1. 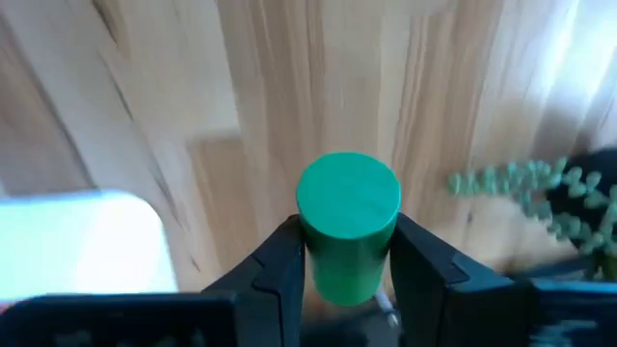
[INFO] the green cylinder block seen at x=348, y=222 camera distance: 3.2 inches
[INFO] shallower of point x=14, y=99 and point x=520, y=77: point x=14, y=99
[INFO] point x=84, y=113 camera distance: 6.4 inches
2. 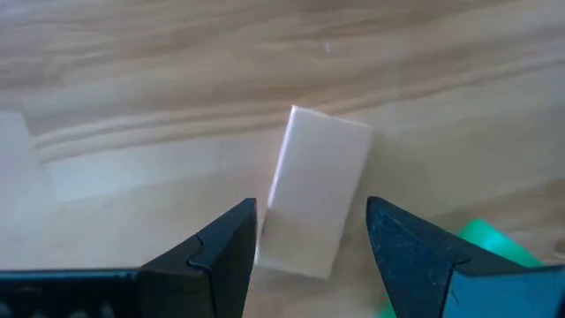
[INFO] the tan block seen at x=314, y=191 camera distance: 4.3 inches
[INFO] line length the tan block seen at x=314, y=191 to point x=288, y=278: 1.8 inches
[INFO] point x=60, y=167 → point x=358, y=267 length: 5.2 inches
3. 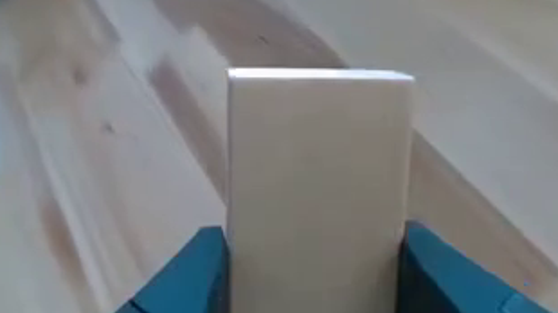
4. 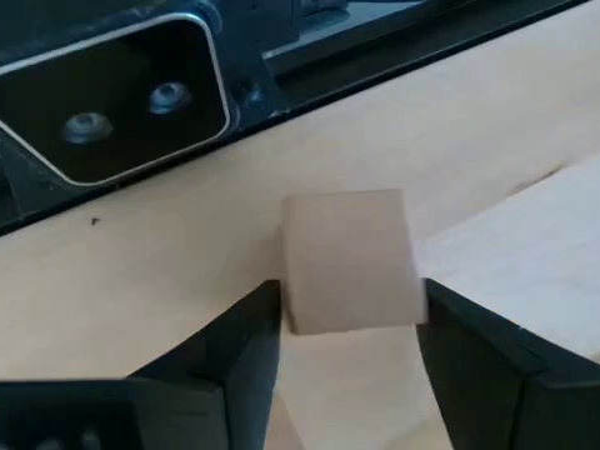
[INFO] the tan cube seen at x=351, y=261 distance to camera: 3.5 inches
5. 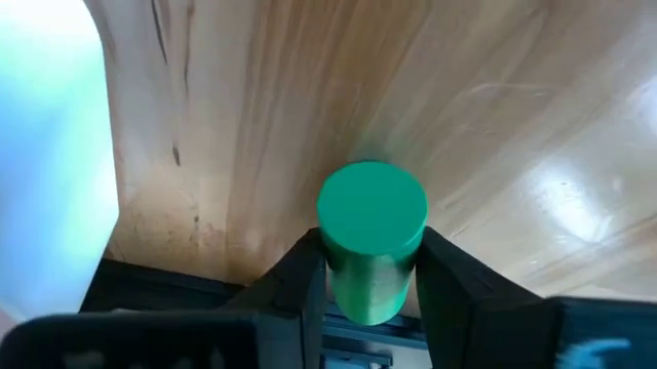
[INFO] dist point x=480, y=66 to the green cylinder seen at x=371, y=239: 1.8 inches
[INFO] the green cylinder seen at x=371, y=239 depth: 3.2 inches
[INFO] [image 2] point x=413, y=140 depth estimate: 4.6 inches
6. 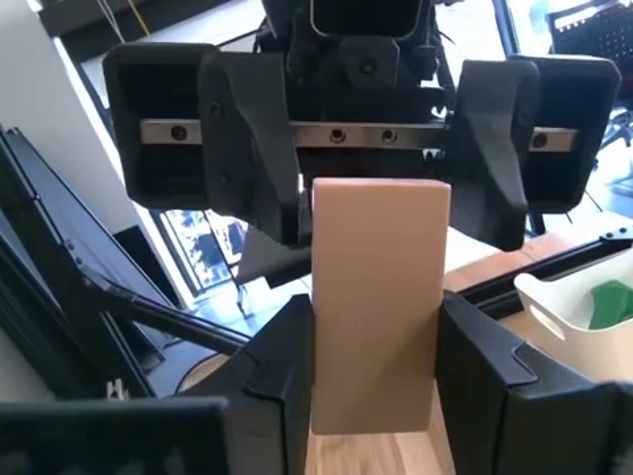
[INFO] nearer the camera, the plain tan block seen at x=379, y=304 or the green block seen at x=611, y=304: the plain tan block
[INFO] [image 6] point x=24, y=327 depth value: 99.4 inches
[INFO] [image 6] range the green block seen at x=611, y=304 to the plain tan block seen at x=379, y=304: 19.1 inches
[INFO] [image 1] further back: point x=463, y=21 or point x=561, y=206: point x=561, y=206
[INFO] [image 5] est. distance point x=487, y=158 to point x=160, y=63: 3.4 inches
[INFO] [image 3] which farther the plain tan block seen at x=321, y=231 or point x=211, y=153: point x=211, y=153
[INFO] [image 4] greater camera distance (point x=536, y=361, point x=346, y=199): point x=346, y=199
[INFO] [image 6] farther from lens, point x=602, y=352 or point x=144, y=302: point x=144, y=302
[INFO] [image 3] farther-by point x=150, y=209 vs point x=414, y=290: 8.7 inches
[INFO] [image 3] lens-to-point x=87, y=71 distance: 15.0 inches
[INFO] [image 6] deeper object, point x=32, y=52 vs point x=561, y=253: point x=32, y=52
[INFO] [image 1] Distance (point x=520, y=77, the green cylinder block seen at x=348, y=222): 8.2 inches
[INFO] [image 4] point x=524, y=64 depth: 5.4 inches
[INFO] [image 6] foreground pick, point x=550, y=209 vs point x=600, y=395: point x=600, y=395
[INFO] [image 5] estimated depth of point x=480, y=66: 2.8 inches
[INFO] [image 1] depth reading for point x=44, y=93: 6.1 inches
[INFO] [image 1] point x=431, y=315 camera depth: 2.6 inches
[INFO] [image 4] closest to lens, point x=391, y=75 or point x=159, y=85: point x=159, y=85
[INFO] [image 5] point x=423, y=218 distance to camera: 3.3 inches
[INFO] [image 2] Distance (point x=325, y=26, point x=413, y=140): 2.2 inches
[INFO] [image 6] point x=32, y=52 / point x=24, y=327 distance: 69.6 inches
